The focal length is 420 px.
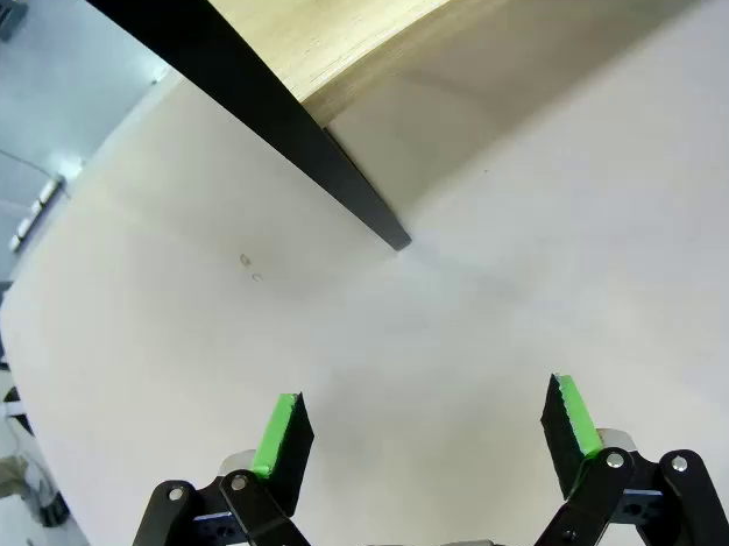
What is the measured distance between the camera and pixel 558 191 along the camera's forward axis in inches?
8.83

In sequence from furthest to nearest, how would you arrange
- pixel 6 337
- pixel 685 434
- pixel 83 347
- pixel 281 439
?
pixel 6 337 → pixel 83 347 → pixel 685 434 → pixel 281 439

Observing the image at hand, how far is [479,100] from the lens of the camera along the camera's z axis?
9.47 inches

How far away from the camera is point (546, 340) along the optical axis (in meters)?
0.218

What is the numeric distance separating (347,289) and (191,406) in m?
0.137

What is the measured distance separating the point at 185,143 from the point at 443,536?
1.047 ft

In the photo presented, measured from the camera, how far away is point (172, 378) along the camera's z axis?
10.58 inches

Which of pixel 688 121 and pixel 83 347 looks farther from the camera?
pixel 83 347

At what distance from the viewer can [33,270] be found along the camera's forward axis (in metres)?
0.321

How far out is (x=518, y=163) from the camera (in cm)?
23.1

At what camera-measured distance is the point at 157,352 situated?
273 mm

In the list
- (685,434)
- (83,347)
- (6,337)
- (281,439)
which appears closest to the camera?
(281,439)

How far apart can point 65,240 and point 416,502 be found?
350 mm

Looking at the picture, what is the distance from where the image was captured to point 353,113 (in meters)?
0.259

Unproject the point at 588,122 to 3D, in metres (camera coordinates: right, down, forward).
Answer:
(0.137, -0.093, 0.223)

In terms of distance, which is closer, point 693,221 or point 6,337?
point 693,221

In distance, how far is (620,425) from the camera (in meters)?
0.201

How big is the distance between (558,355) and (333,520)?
169 millimetres

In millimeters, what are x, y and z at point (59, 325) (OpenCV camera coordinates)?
(-268, 45, 302)

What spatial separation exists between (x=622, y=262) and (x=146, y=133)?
13.87 inches

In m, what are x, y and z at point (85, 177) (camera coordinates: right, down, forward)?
(-0.247, -0.085, 0.311)

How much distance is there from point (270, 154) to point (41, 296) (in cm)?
26.3
